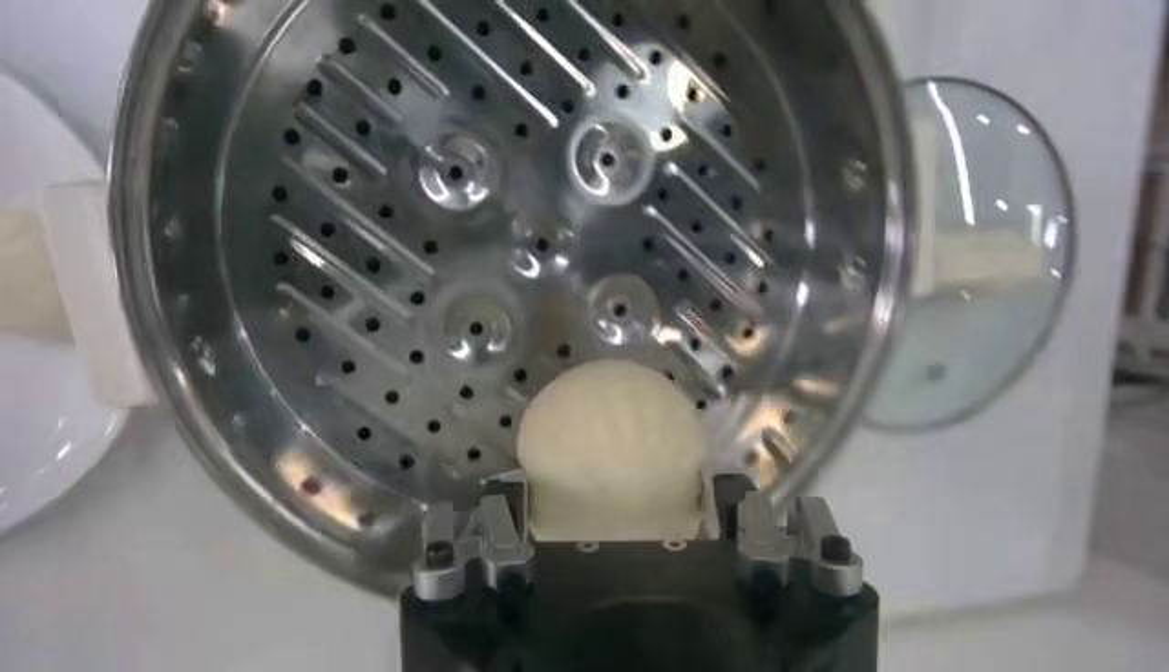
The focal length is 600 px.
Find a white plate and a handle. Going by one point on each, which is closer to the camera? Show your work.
White plate: at (59, 428), depth ≈ 38.3 cm
Handle: at (75, 220), depth ≈ 20.9 cm
Comparison: 20.9 < 38.3
Answer: handle
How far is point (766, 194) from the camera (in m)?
0.306
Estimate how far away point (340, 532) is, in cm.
23.2
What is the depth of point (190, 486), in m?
0.415
